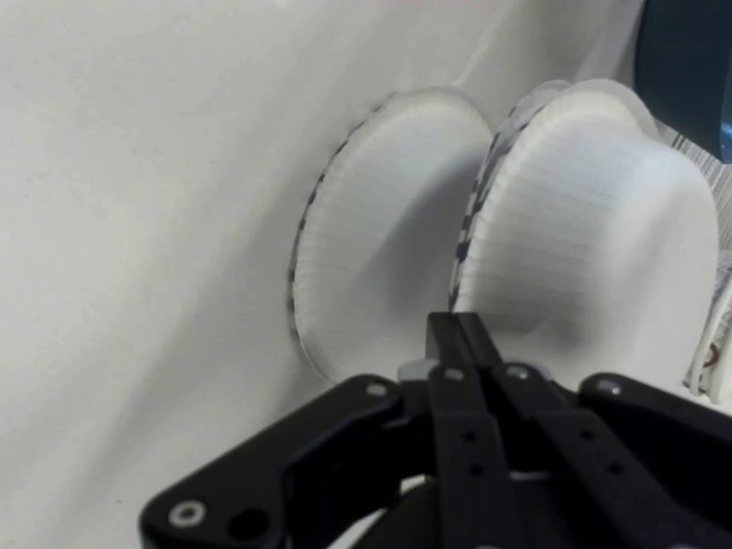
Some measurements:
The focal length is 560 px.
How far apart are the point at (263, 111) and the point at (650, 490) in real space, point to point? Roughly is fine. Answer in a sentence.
The actual distance between the point at (263, 111) and the point at (650, 490) is close to 16 centimeters.
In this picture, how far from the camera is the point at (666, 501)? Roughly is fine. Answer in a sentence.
The depth of the point at (666, 501) is 8 centimeters.
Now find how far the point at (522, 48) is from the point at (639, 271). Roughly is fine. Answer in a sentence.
The distance of the point at (639, 271) from the point at (522, 48) is about 17 centimeters.
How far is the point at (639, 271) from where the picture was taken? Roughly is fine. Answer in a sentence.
The point at (639, 271) lies at roughly 17 centimeters from the camera.
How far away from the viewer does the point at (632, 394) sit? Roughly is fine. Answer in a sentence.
The camera sees the point at (632, 394) at a depth of 12 centimeters.
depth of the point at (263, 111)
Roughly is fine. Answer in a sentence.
The camera depth at the point at (263, 111) is 19 centimeters.
